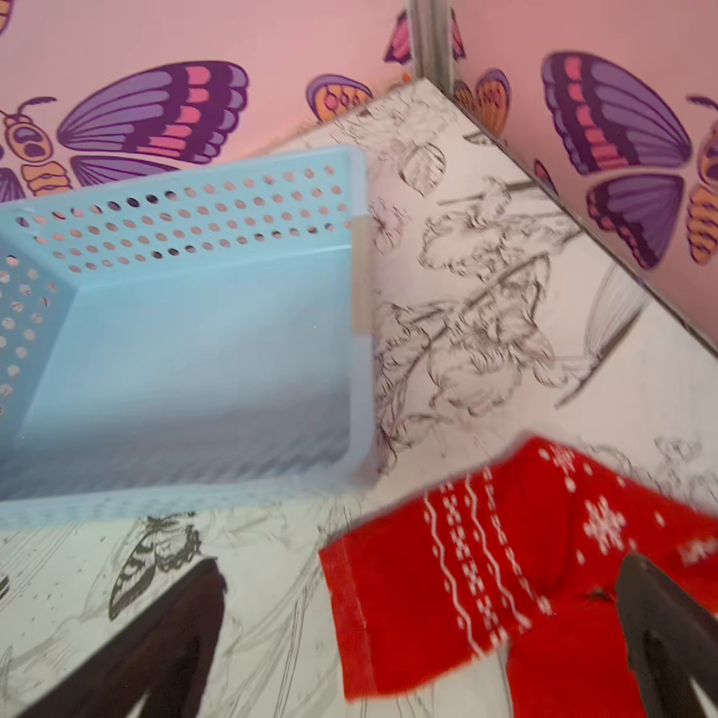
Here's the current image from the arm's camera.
### Would the blue basket near (155,375) be on the right or left hand side of a person facing the camera head-on?
Right

### If the robot shifts sideways to the camera's left, does it go toward or away from the Santa-faced snowflake sock near (486,559)?
Away from

